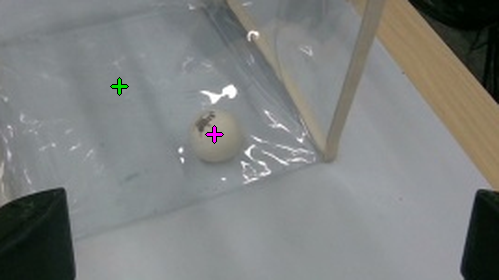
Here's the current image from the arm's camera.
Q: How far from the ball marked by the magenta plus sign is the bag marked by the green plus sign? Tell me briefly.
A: About 3.8 inches apart.
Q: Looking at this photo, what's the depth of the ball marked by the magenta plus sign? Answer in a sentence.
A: The camera is 12.7 inches from the ball marked by the magenta plus sign.
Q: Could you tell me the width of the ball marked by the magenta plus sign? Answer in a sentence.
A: I'd estimate 1.6 inches.
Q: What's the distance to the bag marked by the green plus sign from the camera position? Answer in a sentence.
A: Its depth is about 13.7 inches.
